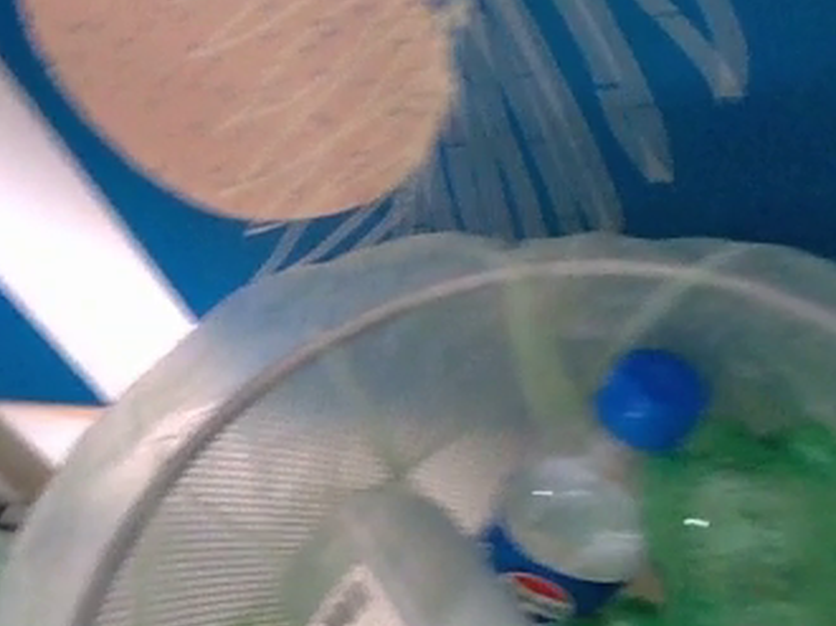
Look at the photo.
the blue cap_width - 2.9 centimetres
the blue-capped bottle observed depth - 33.2 centimetres
